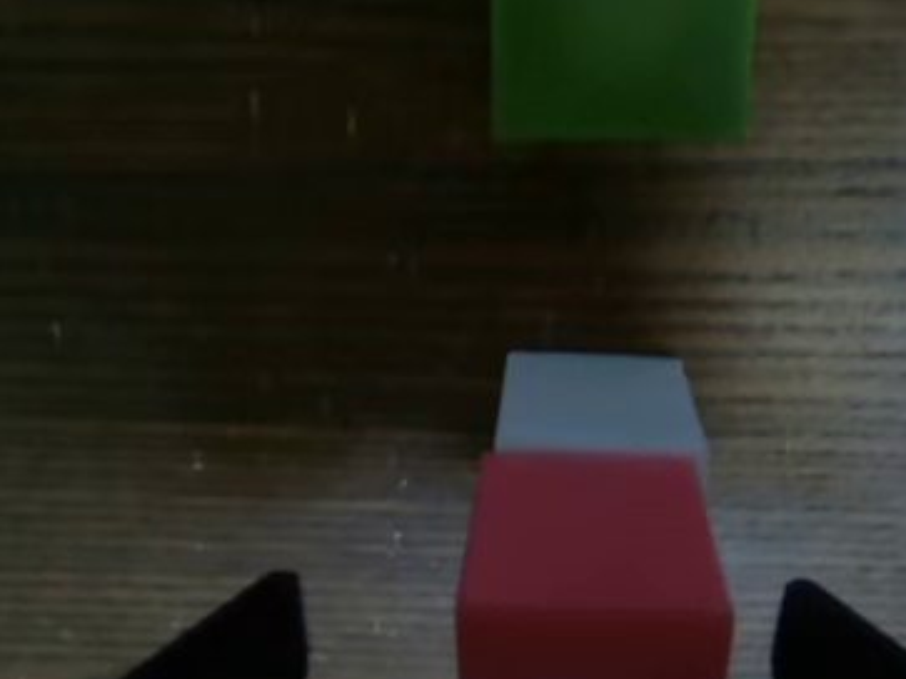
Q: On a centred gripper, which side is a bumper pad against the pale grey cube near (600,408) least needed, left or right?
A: left
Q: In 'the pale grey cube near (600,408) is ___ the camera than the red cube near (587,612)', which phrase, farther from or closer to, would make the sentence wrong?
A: closer to
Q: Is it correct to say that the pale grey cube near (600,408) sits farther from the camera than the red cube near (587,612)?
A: yes
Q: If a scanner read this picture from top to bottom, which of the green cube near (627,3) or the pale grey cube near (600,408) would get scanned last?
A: the pale grey cube
